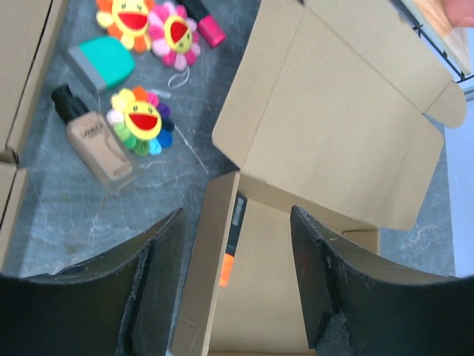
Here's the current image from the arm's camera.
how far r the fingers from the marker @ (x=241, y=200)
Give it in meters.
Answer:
0.197
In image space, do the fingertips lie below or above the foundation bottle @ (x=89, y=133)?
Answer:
below
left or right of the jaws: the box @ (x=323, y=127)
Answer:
right
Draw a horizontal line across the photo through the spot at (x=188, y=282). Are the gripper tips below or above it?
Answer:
above
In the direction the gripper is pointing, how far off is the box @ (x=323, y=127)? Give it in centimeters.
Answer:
18.2
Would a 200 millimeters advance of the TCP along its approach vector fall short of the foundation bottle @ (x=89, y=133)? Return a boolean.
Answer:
false
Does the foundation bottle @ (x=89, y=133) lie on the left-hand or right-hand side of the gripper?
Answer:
left
